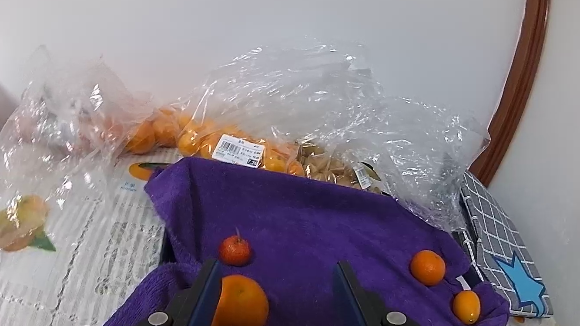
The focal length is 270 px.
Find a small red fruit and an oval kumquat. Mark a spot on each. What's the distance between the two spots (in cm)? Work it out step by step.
Small red fruit: pixel (235, 250), depth ≈ 19.4 cm
Oval kumquat: pixel (467, 307), depth ≈ 20.5 cm
Difference across the image ≈ 23.5 cm
Depth difference = 20.5 − 19.4 = 1.1 cm
Distance = √(difference across the image² + depth difference²) = √(23.5² + 1.1²) = 23.5 cm
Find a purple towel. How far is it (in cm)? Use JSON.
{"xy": [316, 236], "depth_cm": 26.8}
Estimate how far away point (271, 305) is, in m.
0.181
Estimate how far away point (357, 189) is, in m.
0.314
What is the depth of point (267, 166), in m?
0.322
